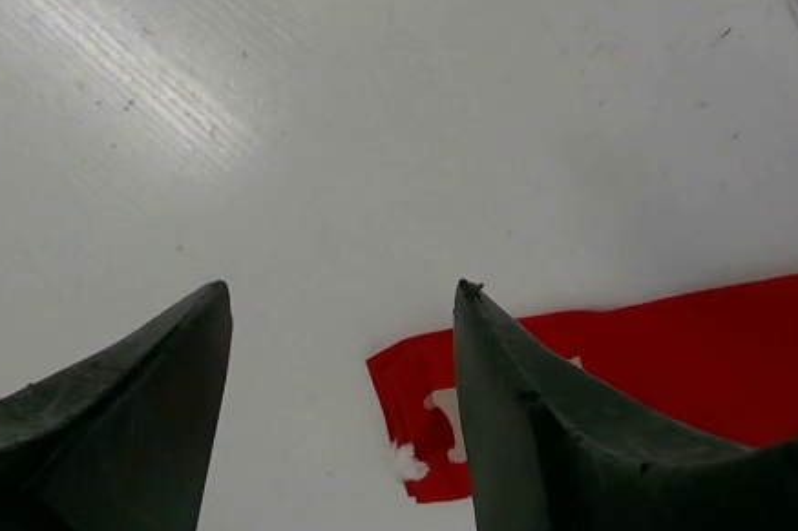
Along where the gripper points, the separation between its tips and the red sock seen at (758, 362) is 7.4 centimetres.
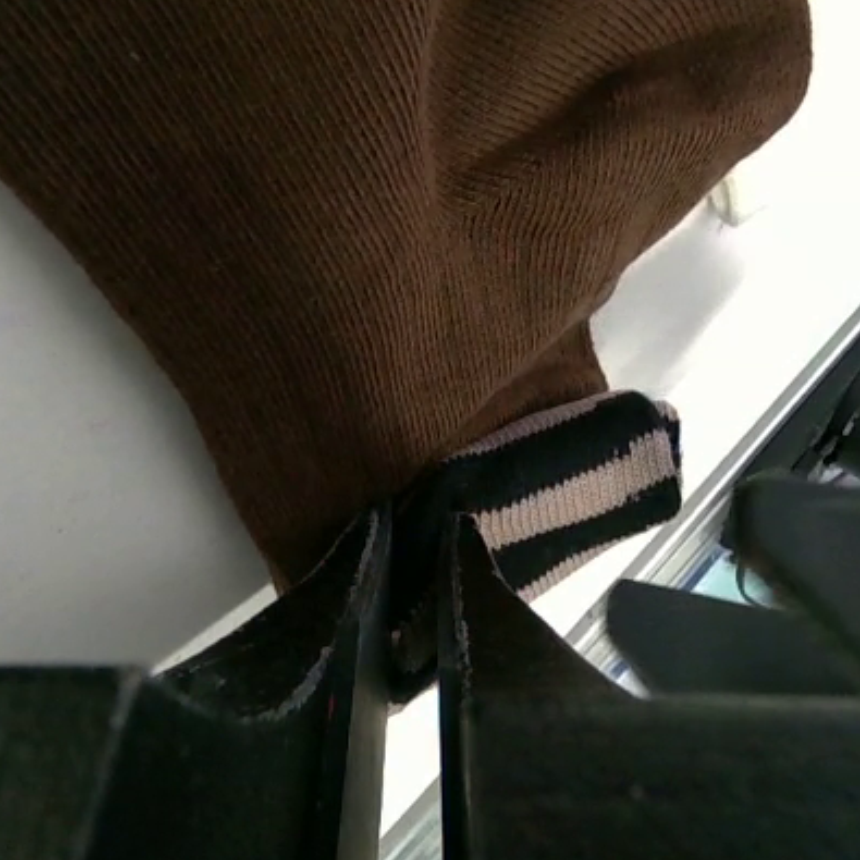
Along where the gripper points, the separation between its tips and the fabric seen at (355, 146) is 0.5 centimetres.
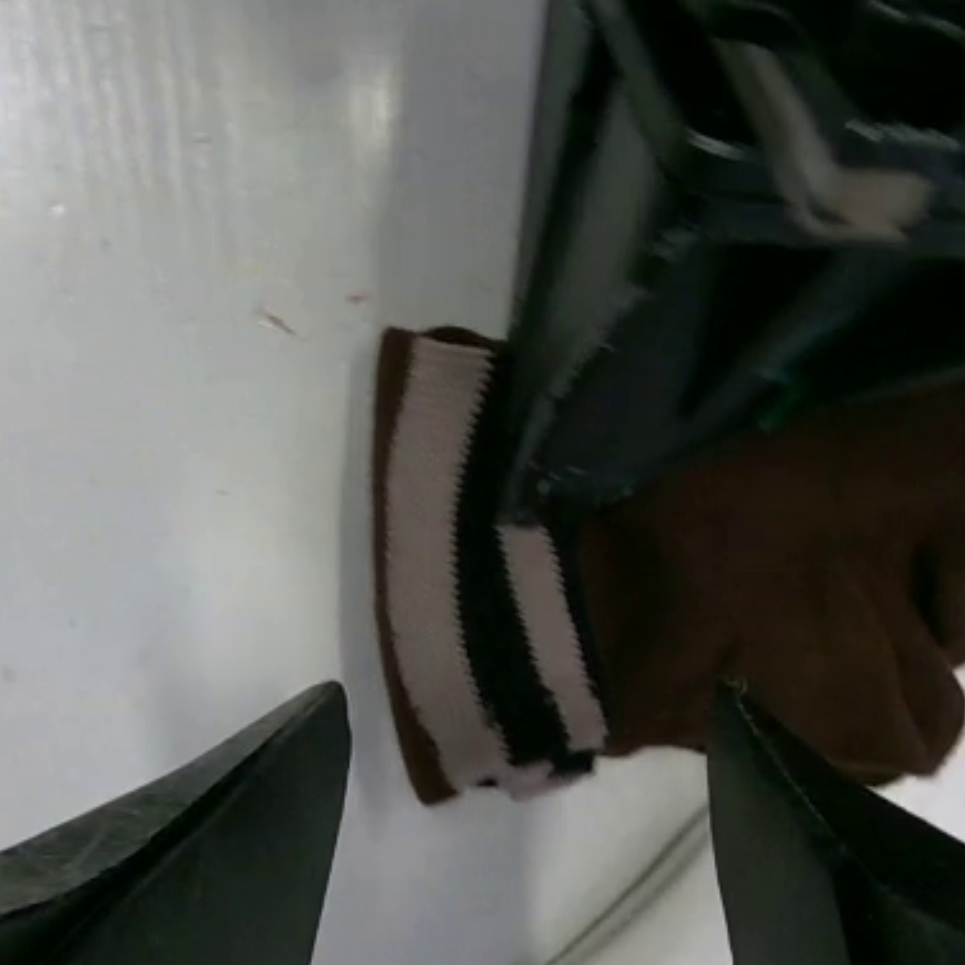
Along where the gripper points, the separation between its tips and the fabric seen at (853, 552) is 5.6 centimetres.
